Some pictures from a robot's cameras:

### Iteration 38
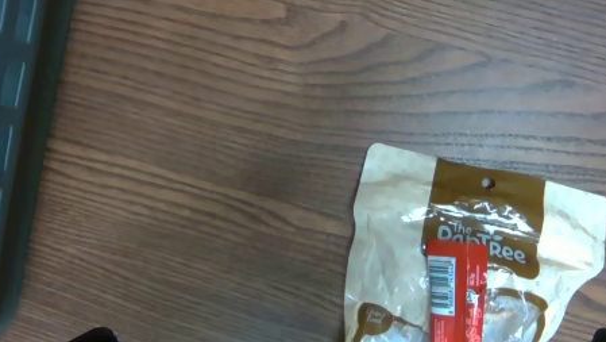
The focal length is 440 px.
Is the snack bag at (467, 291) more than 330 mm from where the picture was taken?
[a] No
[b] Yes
[a]

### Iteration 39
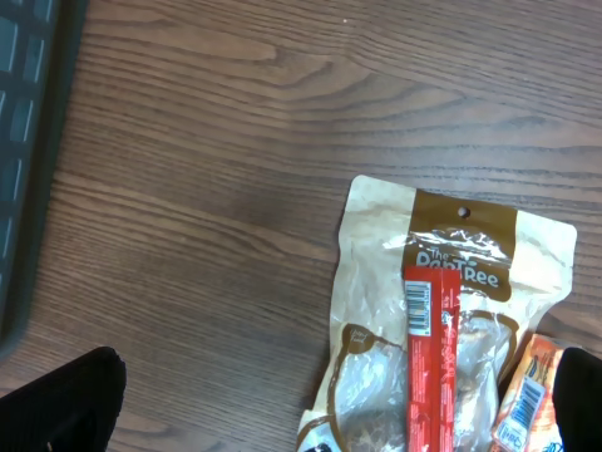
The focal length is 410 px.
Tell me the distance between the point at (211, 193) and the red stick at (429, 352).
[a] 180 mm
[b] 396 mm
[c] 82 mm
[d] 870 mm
[a]
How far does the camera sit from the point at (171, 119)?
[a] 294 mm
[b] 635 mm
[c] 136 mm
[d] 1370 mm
[a]
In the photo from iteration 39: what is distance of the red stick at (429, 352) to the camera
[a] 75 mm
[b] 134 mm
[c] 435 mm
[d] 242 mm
[d]
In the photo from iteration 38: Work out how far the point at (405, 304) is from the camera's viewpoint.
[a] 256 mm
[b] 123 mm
[a]
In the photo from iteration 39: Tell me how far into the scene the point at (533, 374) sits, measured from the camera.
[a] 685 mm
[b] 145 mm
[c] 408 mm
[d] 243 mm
[d]
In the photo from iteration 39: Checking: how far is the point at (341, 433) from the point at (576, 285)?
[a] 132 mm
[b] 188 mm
[b]
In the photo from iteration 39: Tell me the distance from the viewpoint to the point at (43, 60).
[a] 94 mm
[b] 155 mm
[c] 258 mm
[c]
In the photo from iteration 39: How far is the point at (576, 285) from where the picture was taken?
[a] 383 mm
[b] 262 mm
[b]
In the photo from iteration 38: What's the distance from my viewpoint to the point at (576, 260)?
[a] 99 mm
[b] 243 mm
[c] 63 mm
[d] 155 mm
[b]
